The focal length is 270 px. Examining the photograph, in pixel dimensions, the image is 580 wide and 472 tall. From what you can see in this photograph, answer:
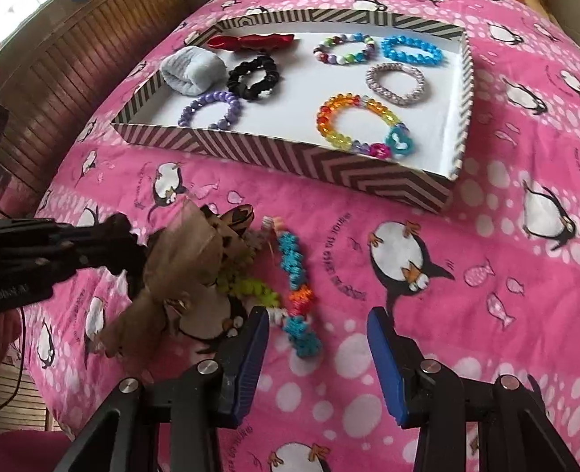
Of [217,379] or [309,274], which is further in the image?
[309,274]

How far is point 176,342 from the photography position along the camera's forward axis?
0.517 feet

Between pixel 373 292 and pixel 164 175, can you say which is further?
pixel 164 175

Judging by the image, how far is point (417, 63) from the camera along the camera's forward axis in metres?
0.212

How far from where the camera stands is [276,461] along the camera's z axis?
112 mm

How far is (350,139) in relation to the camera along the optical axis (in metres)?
0.178

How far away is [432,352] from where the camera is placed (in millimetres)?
119

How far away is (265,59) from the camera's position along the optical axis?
24.4 centimetres

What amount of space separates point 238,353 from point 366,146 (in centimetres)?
15.0

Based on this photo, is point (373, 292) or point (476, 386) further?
point (373, 292)

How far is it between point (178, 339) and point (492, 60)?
40.1 cm

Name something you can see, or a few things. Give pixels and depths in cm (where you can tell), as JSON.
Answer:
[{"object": "bow", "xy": [182, 268], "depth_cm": 13.8}, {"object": "turquoise-and-orange beaded bracelet", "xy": [295, 281]}, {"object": "striped tray", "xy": [293, 154], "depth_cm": 16.1}]

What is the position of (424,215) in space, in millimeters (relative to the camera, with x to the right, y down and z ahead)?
(82, -13, 152)

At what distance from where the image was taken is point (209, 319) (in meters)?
0.158

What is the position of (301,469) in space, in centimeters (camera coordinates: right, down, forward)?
(0.3, 12.5, 10.8)

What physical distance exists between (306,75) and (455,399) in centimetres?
27.2

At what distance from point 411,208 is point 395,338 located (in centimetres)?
9.4

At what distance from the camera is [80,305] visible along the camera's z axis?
0.194 meters
